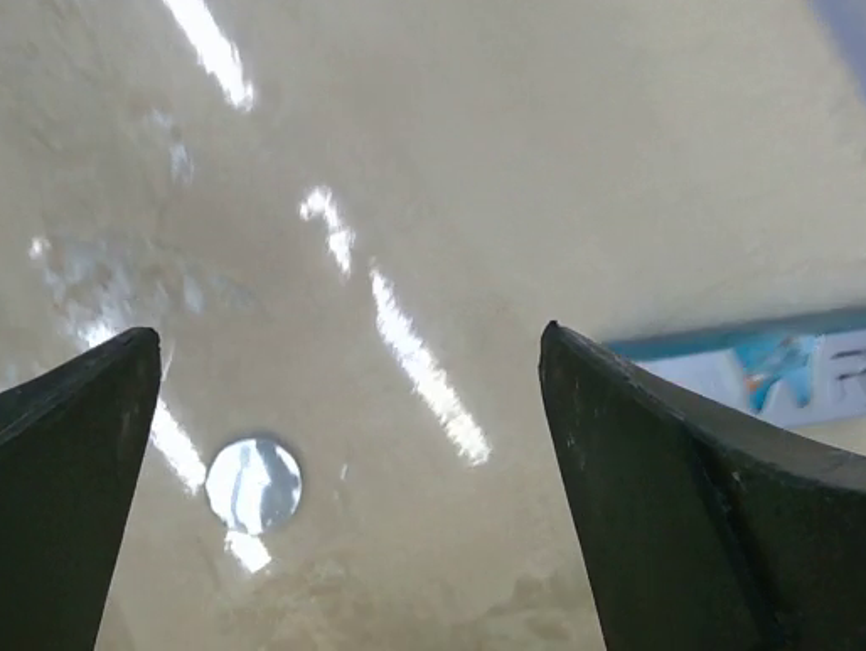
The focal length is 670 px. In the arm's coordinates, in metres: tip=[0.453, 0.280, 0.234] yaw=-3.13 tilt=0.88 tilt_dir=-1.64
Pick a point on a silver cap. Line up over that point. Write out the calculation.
Silver cap: pixel (255, 484)
Going straight down, the gripper lands at: (311, 289)
Gap right in the image ~ -0.031 m
Gap up in the image ~ -0.109 m
Image right, in the arm's axes = (cos(yaw), sin(yaw)) = (cos(-3.13), sin(-3.13)) = (-1.000, -0.012)
Image up, in the arm's axes = (-sin(yaw), cos(yaw)) = (0.012, -1.000)
Move = gap right * image right + gap up * image up = -0.031 * (-1.000, -0.012) + (-0.109) * (0.012, -1.000) = (0.030, 0.109) m
Goal = tip + move = (0.453, 0.280) + (0.030, 0.109) = (0.483, 0.389) m
Distance to move = sqrt(0.030**2 + 0.109**2) = 0.113 m
Lined up to begin with (within 0.02 m)? 0.113 >= 0.02, so no
